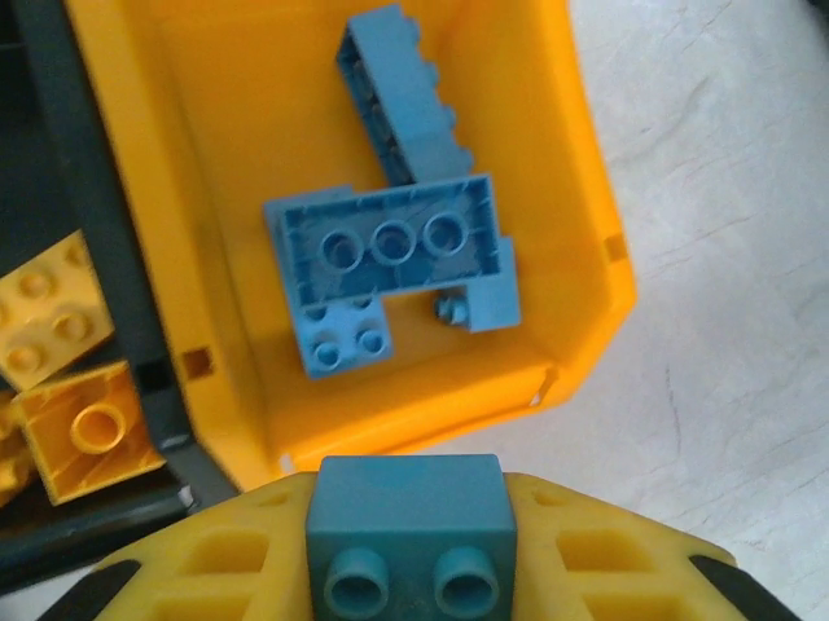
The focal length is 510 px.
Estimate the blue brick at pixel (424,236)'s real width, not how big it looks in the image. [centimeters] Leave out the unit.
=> 3.1
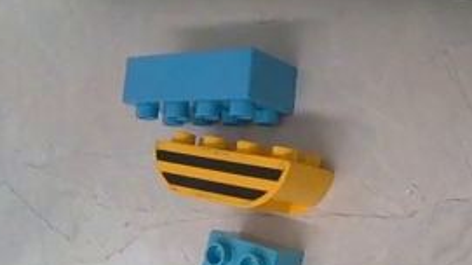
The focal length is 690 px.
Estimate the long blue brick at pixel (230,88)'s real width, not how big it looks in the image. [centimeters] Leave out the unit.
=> 2.8
